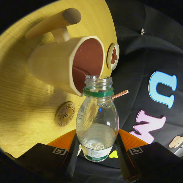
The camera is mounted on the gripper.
Operator: The round wooden coaster at (65,114) is how far from the camera?
Robot: Approximately 9.1 inches
Operator: Any idea how far the round wooden coaster at (65,114) is from the cream cup at (55,63)?
Robot: Approximately 7.9 inches
Operator: Looking at this photo, what's the depth of the cream cup at (55,63)?
Robot: Approximately 2.6 inches
Operator: Estimate the distance from the camera to the spot at (130,45).
Robot: Approximately 24.5 inches
Operator: What depth would a depth sensor at the camera report for the spot at (155,67)?
Robot: Approximately 20.9 inches
Operator: what depth is the spot at (29,117) at
Robot: Approximately 4.9 inches
